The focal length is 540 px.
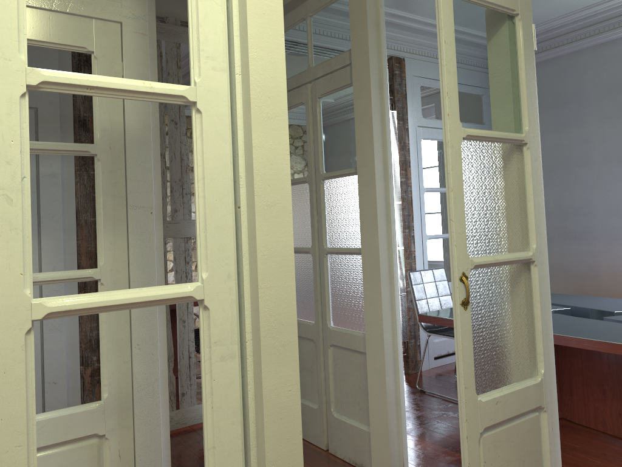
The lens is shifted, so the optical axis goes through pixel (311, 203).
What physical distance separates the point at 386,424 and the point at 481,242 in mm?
1230

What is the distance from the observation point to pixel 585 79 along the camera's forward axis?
4.79 meters

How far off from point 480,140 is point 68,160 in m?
2.49

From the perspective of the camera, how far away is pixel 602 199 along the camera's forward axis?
468 centimetres

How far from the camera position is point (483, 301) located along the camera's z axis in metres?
1.80

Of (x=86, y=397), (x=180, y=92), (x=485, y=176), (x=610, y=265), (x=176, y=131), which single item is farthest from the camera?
(x=610, y=265)

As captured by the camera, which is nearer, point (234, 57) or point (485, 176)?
point (234, 57)

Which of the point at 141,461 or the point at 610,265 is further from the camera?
the point at 610,265

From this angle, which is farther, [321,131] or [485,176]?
[321,131]

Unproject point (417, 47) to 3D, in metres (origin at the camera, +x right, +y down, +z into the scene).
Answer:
(0.98, -1.43, 4.93)

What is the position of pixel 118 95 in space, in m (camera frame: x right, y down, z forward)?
(-0.40, -0.22, 1.11)

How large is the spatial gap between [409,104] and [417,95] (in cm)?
14

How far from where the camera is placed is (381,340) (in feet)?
8.56

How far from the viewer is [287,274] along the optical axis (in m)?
1.26

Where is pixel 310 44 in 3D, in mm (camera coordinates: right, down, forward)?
(-2, -954, 3225)

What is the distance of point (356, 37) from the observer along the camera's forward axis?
2729mm

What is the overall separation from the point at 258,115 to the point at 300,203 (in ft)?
6.95

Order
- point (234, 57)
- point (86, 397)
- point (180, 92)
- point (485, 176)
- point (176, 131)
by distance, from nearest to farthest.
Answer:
point (180, 92)
point (234, 57)
point (485, 176)
point (86, 397)
point (176, 131)

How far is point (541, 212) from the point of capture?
2.00 m

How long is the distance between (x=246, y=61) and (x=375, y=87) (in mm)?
1518

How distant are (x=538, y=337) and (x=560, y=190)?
344cm

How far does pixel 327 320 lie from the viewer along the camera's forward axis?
3110 mm

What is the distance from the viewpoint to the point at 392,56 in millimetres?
4806
